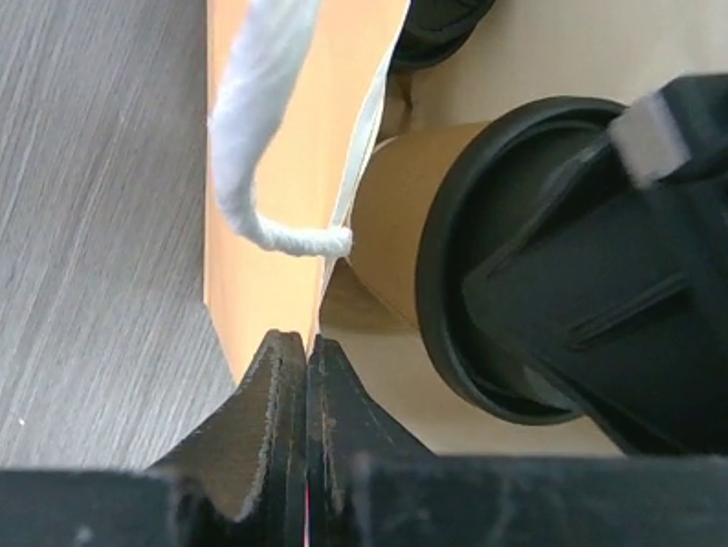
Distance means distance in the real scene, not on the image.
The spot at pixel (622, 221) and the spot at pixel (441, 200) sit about 0.063 meters from each other.
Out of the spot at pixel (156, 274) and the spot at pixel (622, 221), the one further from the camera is the spot at pixel (156, 274).
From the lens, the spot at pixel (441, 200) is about 0.179 meters away.
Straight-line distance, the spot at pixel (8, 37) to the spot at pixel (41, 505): 0.362 meters.
